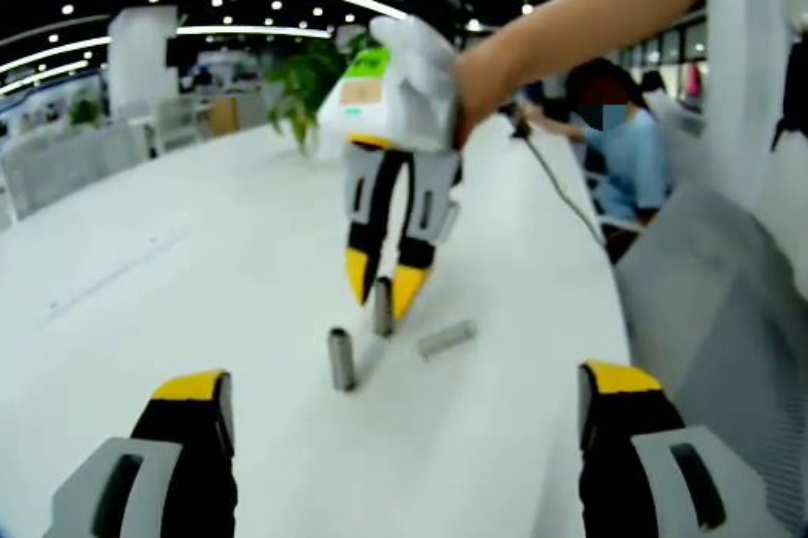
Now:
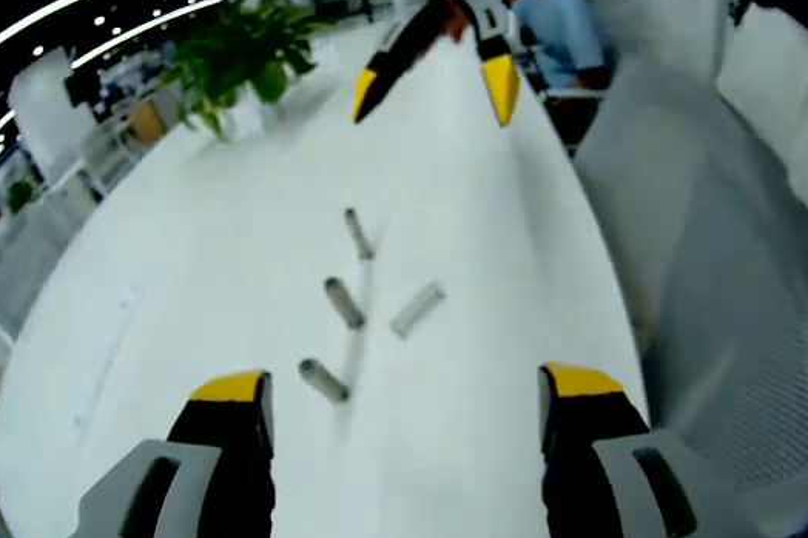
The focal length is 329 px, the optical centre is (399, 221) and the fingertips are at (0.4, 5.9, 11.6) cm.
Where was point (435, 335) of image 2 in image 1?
[459, 366]
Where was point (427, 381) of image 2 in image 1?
[439, 400]
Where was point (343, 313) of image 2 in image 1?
[377, 317]
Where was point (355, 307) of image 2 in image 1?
[391, 316]
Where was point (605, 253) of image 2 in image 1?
[622, 329]
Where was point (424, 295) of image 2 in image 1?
[456, 330]
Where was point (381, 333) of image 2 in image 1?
[406, 348]
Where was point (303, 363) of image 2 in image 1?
[333, 330]
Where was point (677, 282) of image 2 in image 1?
[691, 379]
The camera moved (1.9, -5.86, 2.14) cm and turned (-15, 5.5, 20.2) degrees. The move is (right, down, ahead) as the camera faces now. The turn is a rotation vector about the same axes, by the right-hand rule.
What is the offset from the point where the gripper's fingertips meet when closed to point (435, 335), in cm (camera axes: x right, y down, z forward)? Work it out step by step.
In image 1: (459, 366)
Lens distortion: small
Without the rotation = (459, 366) rotated by (15, -5.5, -20.2) degrees = (452, 251)
Parallax in y = 251 - 335 = -84 px
Pixels from centre = 251 - 221 = 30 px
Depth = (focal length * move down - pixels from centre * move ahead) / parallax = (329 * (-5.86) - 30 * 2.14) / (-84) = (-1927.94 - 64.2) / (-84) = -1992.14 / (-84) = 23.7 cm
Right of the camera ≈ 2.7 cm
Down from the camera ≈ 8.7 cm
Offset = (right, down, depth) - fingertips = (2.7, 8.7, 23.7) - (0.4, 5.9, 11.6) = (2.3, 2.8, 12.1) cm
Between the fingers? no
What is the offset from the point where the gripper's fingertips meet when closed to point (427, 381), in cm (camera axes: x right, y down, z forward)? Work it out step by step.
In image 1: (439, 400)
Lens distortion: noticeable, but triangulation still works here
Without the rotation = (439, 400) rotated by (15, -5.5, -20.2) degrees = (445, 284)
Parallax in y = 284 - 381 = -97 px
Pixels from centre = 284 - 221 = 63 px
Depth = (focal length * move down - pixels from centre * move ahead) / parallax = (329 * (-5.86) - 63 * 2.14) / (-97) = (-1927.94 - 134.82) / (-97) = -2062.76 / (-97) = 21.3 cm
Right of the camera ≈ 2.0 cm
Down from the camera ≈ 11.5 cm
Offset = (right, down, depth) - fingertips = (2.0, 11.5, 21.3) - (0.4, 5.9, 11.6) = (1.6, 5.6, 9.7) cm
Between the fingers? no
